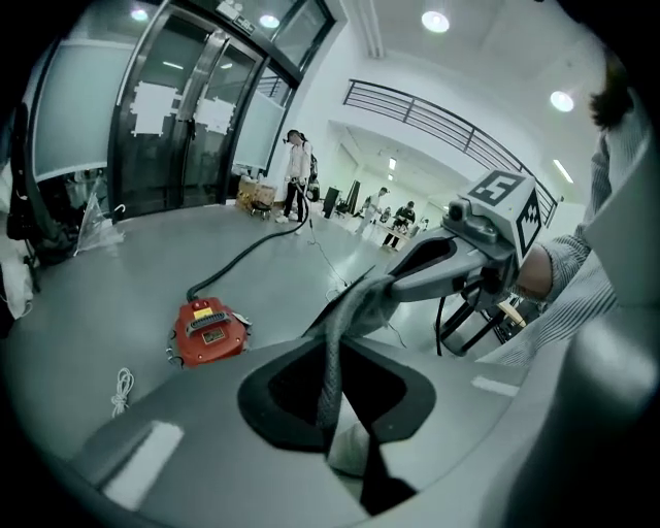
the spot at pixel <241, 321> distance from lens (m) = 0.49
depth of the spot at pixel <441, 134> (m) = 2.51
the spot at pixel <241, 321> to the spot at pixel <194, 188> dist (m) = 2.43
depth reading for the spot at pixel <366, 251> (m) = 3.15
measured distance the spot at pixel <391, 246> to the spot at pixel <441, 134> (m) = 3.30
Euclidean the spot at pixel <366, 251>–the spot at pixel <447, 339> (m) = 2.12
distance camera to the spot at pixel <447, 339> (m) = 1.50
